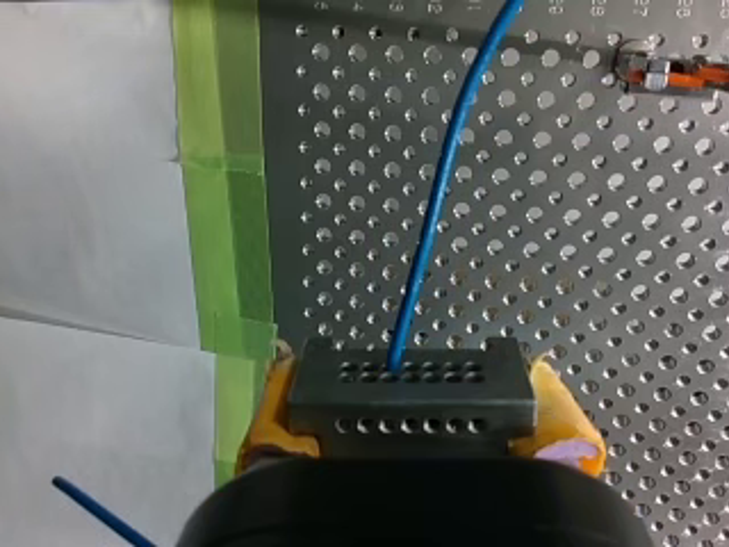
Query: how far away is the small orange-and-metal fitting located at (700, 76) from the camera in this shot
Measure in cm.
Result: ~19.5 cm
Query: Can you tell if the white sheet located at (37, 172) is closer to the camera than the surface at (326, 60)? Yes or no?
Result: no
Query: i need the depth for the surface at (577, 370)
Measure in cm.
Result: ~39.5 cm
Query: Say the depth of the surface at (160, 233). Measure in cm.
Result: ~42.6 cm
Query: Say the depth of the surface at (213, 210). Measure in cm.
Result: ~41.3 cm
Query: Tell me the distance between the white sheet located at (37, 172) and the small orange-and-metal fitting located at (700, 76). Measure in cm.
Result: ~38.0 cm
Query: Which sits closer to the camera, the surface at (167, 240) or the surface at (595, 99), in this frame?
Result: the surface at (595, 99)
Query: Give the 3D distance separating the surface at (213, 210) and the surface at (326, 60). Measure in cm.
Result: ~11.2 cm
